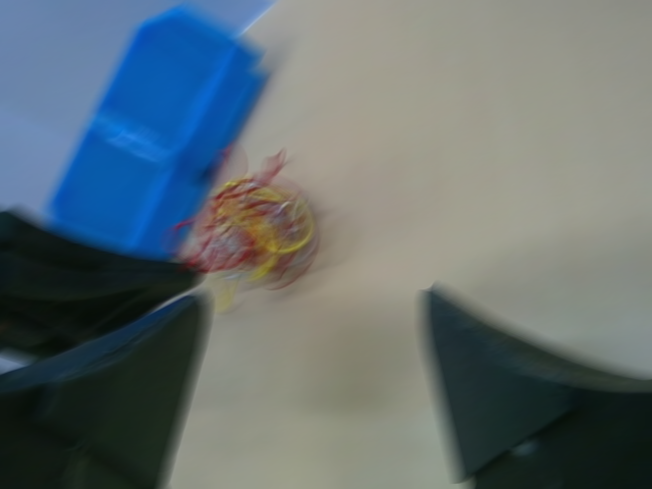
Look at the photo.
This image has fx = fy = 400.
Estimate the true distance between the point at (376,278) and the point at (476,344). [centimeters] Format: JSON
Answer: {"answer_cm": 16.1}
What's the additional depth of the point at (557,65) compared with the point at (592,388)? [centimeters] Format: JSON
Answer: {"answer_cm": 16.4}
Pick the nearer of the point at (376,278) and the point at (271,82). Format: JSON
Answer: {"answer": "point at (376,278)"}
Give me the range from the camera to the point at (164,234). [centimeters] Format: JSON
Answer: {"answer_cm": 45.9}
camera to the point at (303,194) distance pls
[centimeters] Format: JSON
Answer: {"answer_cm": 34.6}
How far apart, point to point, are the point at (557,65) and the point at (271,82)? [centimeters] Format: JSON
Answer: {"answer_cm": 32.7}
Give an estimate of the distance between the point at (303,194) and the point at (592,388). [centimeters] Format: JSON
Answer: {"answer_cm": 30.3}
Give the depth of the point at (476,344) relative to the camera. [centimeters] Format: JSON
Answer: {"answer_cm": 9.8}
